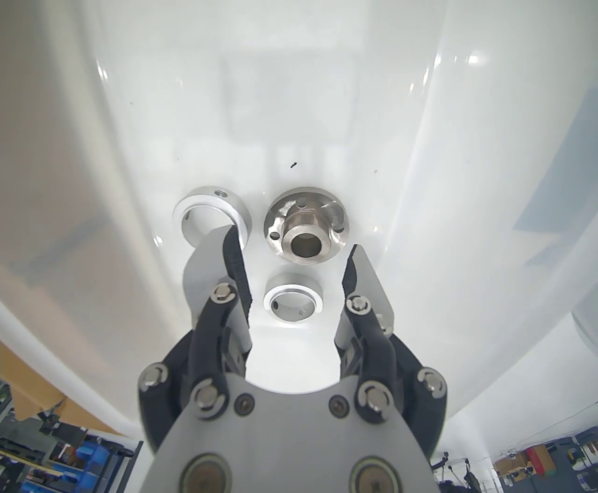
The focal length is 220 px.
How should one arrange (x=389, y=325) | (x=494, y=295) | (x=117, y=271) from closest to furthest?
(x=389, y=325) → (x=117, y=271) → (x=494, y=295)

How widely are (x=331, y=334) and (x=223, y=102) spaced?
0.211m

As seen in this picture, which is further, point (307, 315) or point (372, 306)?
point (307, 315)

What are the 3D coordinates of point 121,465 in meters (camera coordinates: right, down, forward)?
(-3.295, 4.192, 3.880)

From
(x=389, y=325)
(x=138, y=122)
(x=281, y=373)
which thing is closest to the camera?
(x=389, y=325)

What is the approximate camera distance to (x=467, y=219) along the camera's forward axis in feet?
0.477

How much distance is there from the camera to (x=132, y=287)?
17.6 cm

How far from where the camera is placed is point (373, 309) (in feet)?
0.300

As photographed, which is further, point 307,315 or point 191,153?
point 307,315

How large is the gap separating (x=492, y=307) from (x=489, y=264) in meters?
0.059

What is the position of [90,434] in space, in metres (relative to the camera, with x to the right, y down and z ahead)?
(-3.634, 3.353, 3.619)

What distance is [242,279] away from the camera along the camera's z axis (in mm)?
111

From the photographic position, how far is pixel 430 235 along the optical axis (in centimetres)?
15.4

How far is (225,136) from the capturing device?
4.85 inches

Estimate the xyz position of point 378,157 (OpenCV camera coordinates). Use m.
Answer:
(0.050, -0.053, 0.126)

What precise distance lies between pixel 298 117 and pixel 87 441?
6.367 meters

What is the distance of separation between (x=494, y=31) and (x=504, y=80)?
2.3cm

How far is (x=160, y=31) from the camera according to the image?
0.317 feet

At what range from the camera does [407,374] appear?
0.236ft

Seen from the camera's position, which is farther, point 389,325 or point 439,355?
point 439,355

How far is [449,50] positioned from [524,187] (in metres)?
0.097

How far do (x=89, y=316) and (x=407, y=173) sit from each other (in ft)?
0.719

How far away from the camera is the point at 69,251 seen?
0.416 ft
